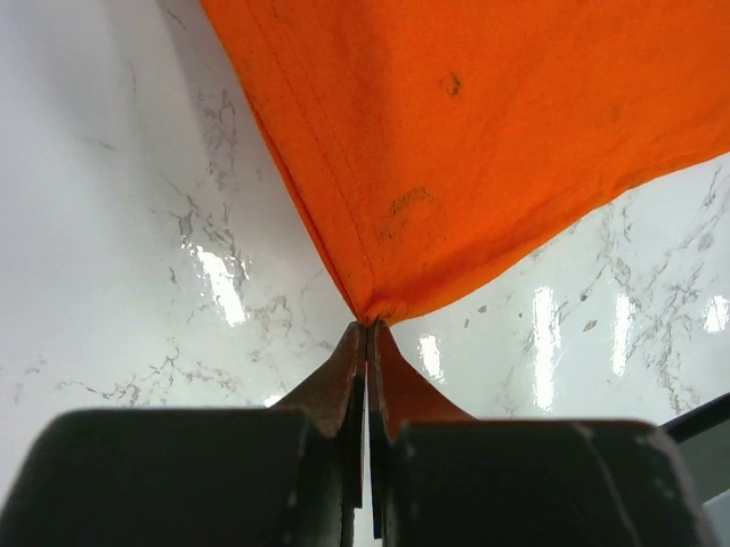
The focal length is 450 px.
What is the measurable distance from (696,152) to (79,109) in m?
0.297

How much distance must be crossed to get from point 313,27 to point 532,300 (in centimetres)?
18.1

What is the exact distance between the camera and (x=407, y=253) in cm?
21.2

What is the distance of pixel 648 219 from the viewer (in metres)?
0.260

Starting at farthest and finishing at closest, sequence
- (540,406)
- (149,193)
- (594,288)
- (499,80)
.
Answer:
(540,406) > (594,288) > (499,80) > (149,193)

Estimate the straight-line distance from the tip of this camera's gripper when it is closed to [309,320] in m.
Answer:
0.071

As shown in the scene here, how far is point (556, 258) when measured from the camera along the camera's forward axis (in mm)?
249

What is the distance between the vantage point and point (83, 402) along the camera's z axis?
0.638ft

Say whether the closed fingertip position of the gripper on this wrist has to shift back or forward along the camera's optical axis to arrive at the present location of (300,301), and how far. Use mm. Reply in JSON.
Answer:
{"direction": "forward", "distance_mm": 59}

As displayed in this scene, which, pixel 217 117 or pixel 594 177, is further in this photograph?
pixel 594 177

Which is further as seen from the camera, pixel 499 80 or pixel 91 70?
pixel 499 80

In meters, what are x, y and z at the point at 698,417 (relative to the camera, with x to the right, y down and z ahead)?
(0.282, 0.123, 0.381)

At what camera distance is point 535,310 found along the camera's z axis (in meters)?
0.261

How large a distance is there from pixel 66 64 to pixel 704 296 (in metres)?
0.381

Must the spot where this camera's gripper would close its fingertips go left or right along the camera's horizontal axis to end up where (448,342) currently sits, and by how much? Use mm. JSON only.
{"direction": "right", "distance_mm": 45}

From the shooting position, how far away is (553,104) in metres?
0.207

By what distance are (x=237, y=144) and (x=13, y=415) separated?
0.149 meters

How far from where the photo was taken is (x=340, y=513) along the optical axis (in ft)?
0.204

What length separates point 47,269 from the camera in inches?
6.58

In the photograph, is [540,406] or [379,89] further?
[540,406]

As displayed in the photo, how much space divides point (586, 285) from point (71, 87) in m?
0.267

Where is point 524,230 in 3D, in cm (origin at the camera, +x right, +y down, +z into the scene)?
(7.8, -2.3, 23.0)

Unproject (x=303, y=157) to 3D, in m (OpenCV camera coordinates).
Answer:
(-0.027, -0.047, 0.180)

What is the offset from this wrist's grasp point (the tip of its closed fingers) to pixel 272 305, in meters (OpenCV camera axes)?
(-0.044, -0.004, 0.055)

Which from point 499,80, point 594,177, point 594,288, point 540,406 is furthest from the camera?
point 540,406

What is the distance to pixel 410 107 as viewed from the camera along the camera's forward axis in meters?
0.184

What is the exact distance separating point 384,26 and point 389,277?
10.5 cm
